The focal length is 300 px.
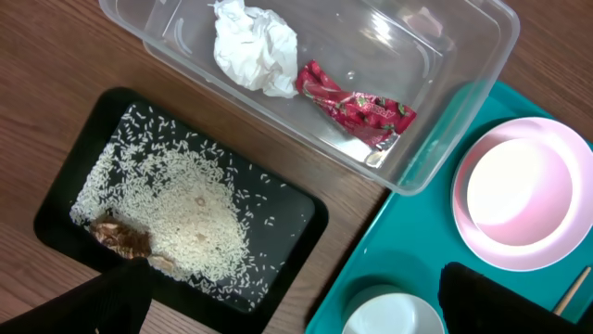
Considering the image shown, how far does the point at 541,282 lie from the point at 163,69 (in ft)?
1.772

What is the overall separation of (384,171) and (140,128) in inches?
11.33

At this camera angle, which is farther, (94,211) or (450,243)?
(450,243)

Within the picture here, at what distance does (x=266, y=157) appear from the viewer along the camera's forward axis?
1.166 feet

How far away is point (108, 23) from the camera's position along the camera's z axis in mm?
331

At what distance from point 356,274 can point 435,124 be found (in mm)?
203

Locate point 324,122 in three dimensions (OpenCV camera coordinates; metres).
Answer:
(0.032, -0.052, 0.353)

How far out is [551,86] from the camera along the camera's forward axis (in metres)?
0.371

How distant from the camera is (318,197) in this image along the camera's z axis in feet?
1.195

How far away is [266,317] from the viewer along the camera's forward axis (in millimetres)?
353

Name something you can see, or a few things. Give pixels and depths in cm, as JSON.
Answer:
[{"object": "napkin", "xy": [252, 48], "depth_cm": 30.4}]

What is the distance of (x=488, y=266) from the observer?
0.383 meters

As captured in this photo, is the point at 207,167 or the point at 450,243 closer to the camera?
the point at 207,167

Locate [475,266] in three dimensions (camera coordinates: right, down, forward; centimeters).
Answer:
(22.8, 12.6, 38.2)

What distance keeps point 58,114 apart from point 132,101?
86mm

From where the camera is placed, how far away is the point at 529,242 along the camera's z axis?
35.1 centimetres

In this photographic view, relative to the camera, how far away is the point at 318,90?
322mm
